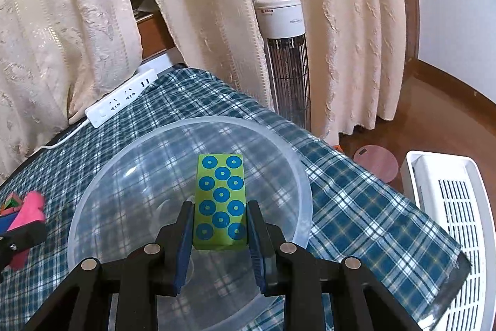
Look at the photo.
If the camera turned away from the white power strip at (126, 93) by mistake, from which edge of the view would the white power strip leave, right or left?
left

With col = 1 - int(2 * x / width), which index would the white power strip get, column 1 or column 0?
column 1

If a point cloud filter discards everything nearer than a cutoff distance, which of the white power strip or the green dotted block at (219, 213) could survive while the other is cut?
the white power strip

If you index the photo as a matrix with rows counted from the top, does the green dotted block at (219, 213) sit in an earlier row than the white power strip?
no

